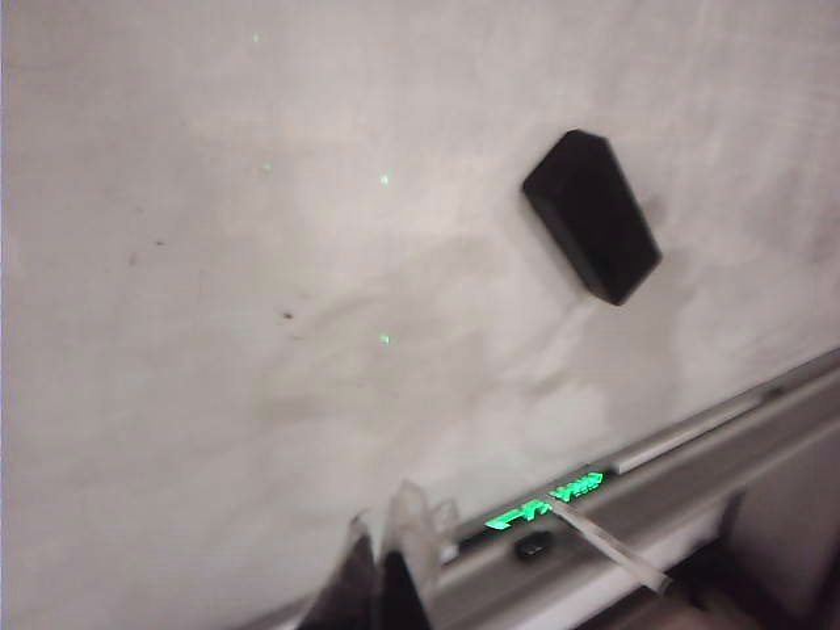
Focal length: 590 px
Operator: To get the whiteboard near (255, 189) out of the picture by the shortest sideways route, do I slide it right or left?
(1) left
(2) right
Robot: (1) left
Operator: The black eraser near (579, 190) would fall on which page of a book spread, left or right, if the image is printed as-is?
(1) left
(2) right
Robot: (2) right
